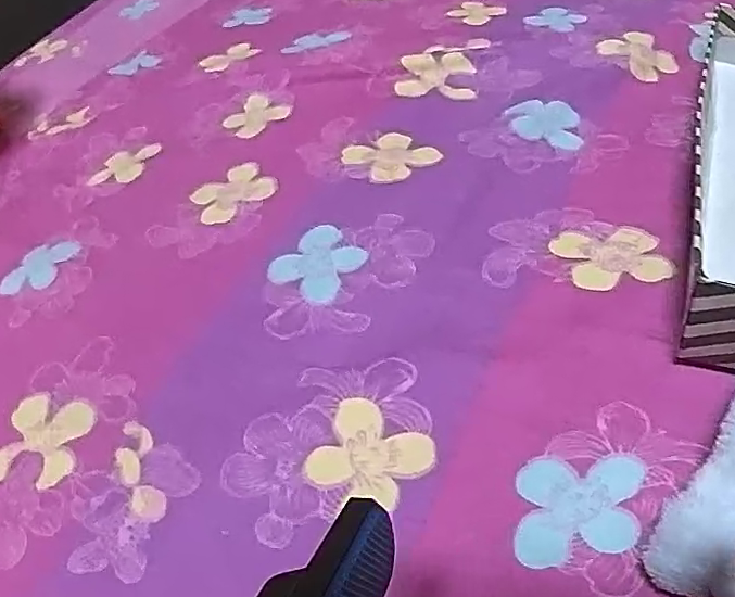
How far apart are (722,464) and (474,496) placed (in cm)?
6.9

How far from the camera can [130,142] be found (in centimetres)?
35.6

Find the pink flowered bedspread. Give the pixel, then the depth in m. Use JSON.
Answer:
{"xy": [306, 216], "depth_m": 0.278}

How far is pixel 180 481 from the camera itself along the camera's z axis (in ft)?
0.66

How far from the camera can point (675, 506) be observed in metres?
0.14

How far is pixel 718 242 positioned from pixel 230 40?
13.55 inches

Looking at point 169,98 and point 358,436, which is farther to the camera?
point 169,98

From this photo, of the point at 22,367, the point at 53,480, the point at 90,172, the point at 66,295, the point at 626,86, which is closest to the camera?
the point at 53,480

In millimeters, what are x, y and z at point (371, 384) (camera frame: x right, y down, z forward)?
(1, 27, 211)

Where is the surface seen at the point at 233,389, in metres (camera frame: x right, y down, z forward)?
(-0.046, 0.029, 0.222)

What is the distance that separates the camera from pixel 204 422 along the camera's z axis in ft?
0.70

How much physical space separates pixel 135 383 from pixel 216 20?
1.095 feet

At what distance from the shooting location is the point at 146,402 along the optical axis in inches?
8.88

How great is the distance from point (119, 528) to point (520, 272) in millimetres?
162

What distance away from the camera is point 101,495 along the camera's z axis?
0.20m

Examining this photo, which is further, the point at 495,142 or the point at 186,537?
the point at 495,142

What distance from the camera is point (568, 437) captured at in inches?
7.30

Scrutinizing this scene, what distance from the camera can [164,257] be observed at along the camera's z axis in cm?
27.8
